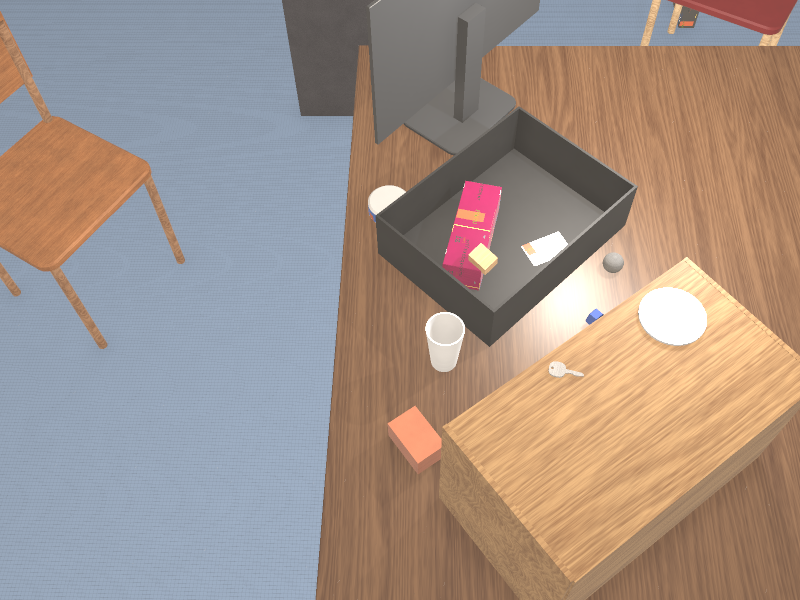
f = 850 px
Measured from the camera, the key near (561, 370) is 1.2 m away.
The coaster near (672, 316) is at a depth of 1.3 m.
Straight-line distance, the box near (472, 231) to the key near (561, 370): 0.5 m.
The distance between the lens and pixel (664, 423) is 1.2 m.
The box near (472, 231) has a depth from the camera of 1.6 m.
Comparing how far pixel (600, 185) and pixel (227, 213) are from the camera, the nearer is pixel (600, 185).
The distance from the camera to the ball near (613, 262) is 1.6 m.
